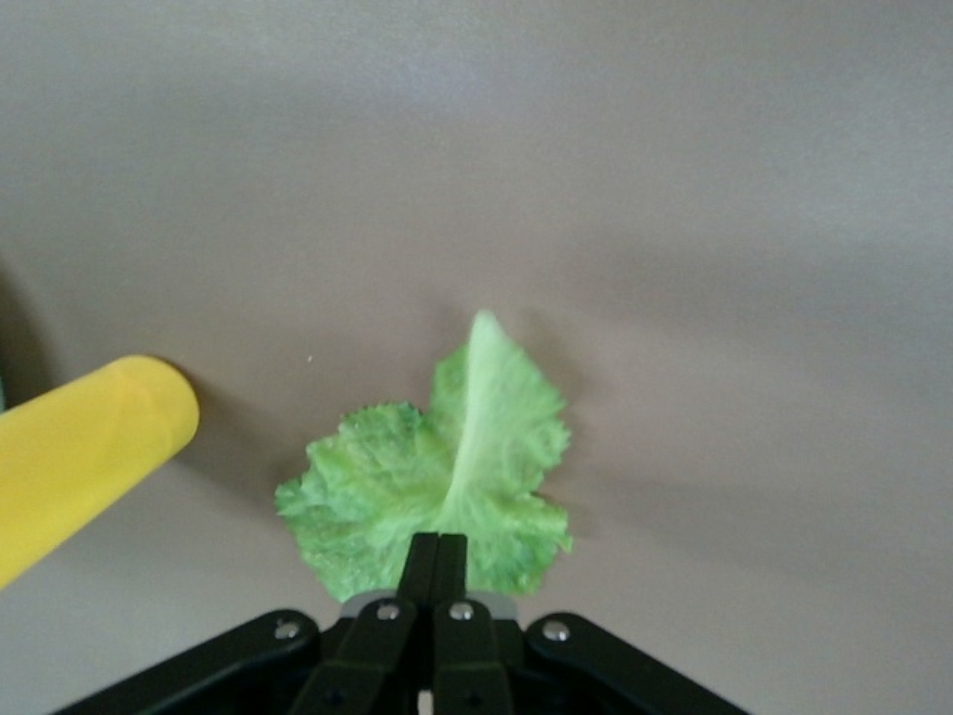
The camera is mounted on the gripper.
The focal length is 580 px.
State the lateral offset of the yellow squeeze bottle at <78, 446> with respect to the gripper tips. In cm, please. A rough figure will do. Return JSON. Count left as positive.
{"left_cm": 13}
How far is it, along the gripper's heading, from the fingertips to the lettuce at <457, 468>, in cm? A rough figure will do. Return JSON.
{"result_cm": 5}
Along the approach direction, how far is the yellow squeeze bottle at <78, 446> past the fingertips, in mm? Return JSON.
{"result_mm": 38}
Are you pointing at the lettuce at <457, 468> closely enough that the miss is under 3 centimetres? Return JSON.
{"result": true}
